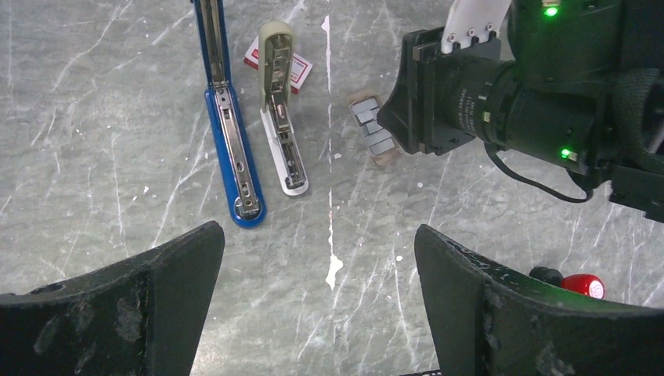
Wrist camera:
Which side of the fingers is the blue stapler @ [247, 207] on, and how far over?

left: 7.7 cm

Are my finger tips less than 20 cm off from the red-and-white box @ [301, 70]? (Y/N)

N

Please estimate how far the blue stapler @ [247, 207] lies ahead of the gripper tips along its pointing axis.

about 11.4 cm

